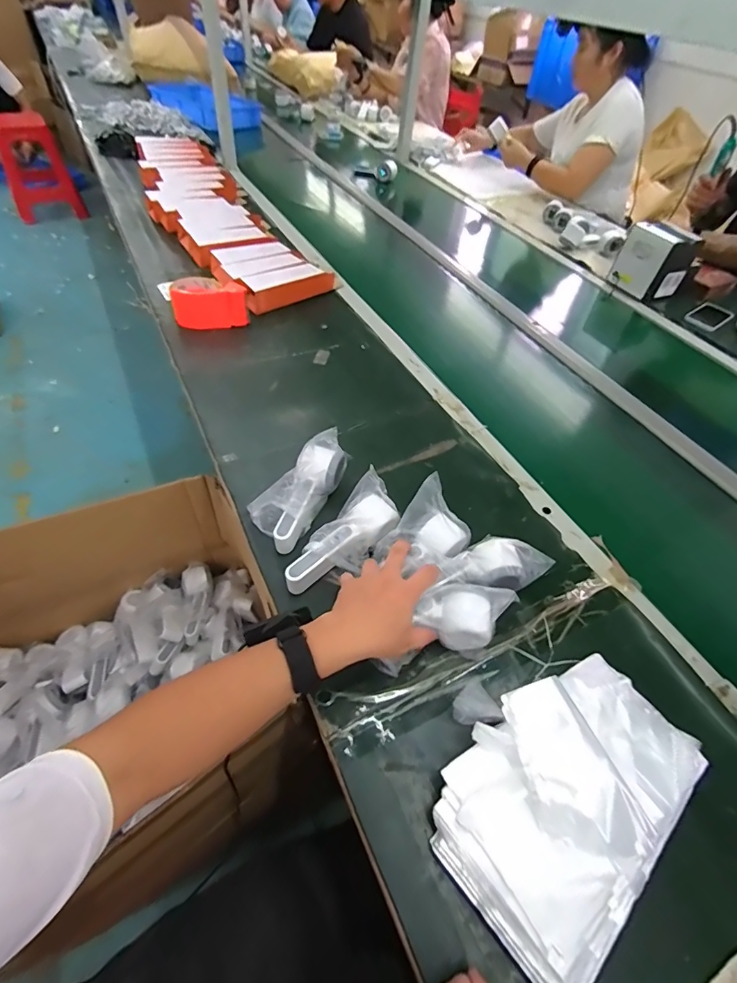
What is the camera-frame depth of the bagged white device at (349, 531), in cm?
55.3
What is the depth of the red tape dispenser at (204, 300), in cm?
88.6
